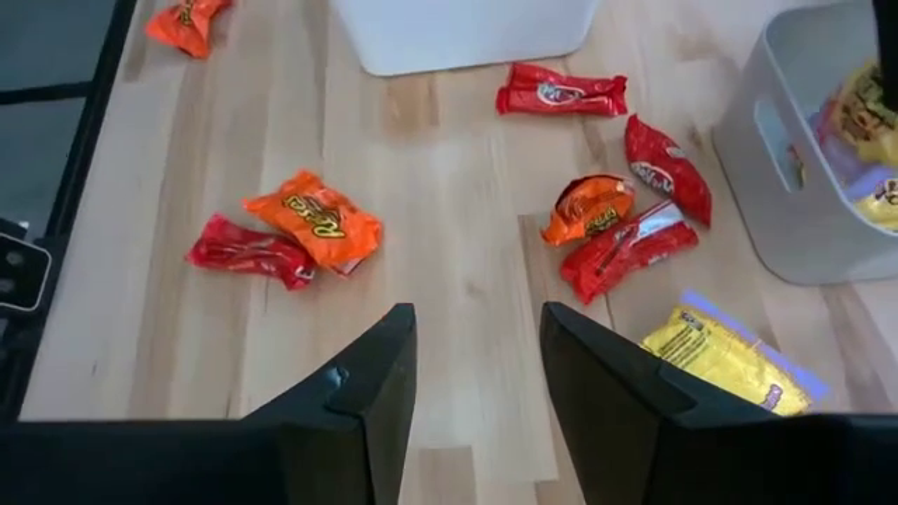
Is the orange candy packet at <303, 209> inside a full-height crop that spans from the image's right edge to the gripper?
no
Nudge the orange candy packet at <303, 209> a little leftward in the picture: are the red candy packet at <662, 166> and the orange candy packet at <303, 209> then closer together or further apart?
further apart
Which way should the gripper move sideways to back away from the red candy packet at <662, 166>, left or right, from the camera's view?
left
